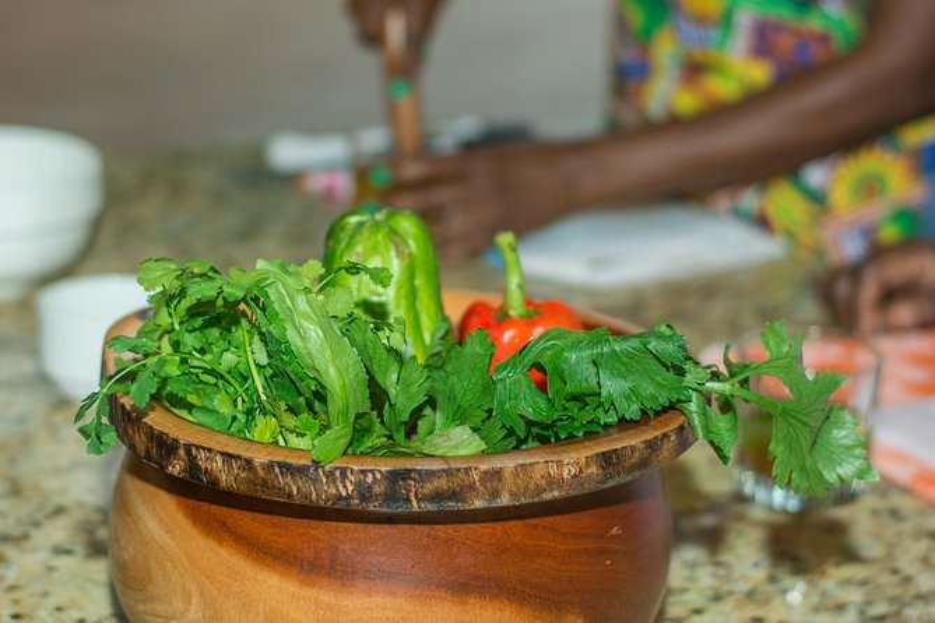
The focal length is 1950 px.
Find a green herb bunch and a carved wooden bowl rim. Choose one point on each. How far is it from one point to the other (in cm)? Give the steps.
Green herb bunch: at (439, 398), depth ≈ 93.6 cm
Carved wooden bowl rim: at (399, 471), depth ≈ 85.9 cm
Difference in the image plane ≈ 3.3 cm
Depth difference = 93.6 - 85.9 = 7.7 cm
Total distance = √(difference in the image plane² + depth difference²) = √(3.3² + 7.7²) = 8.4 cm
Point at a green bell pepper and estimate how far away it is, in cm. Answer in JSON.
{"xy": [404, 267], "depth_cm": 104.4}
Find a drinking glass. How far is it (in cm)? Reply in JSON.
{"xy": [760, 422], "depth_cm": 128.9}
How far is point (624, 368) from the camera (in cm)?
91.3
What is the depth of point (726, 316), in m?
1.681
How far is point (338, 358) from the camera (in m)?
0.897
